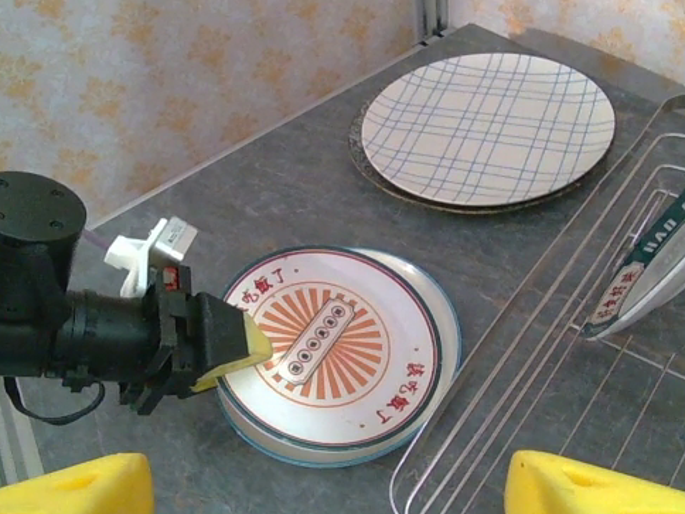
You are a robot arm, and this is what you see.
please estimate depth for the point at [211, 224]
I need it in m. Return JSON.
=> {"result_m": 0.602}
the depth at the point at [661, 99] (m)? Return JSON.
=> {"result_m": 0.602}
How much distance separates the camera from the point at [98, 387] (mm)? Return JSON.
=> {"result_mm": 487}
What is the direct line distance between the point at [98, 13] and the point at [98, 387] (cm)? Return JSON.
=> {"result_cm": 38.8}
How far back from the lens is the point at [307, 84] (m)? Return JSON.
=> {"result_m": 0.781}
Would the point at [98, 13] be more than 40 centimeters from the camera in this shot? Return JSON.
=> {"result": true}
